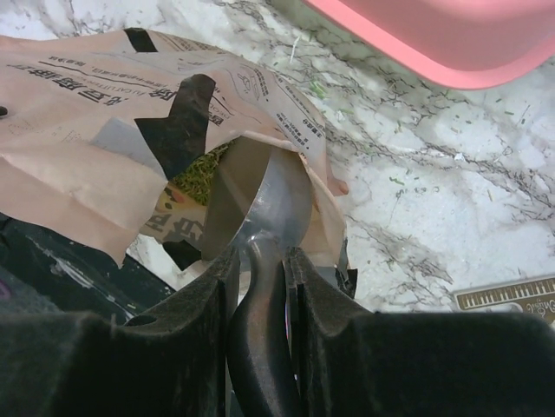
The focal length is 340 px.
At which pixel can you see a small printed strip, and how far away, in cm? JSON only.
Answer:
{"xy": [508, 295], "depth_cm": 34.1}

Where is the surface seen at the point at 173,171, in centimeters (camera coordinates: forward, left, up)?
(13.1, 4.0, 1.5)

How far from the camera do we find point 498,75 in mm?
238

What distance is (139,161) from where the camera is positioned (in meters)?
0.126

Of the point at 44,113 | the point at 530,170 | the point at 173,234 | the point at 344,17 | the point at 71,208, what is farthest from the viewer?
the point at 530,170

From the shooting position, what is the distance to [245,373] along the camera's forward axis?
0.088 metres

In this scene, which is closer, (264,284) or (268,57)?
(264,284)

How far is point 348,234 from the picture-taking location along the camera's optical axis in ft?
1.197

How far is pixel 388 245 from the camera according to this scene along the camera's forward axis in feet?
1.180

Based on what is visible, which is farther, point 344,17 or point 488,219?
point 488,219

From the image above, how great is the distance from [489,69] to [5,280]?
1.935 feet

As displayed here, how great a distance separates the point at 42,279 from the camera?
0.442 meters

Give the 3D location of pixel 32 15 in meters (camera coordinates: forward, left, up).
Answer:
(0.374, 0.273, 0.215)

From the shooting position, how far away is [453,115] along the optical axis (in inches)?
12.76

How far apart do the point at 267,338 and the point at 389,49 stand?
9.15 inches

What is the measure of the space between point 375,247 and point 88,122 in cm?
29.9

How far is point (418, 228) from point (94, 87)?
1.020 ft

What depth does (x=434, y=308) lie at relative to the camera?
365 millimetres
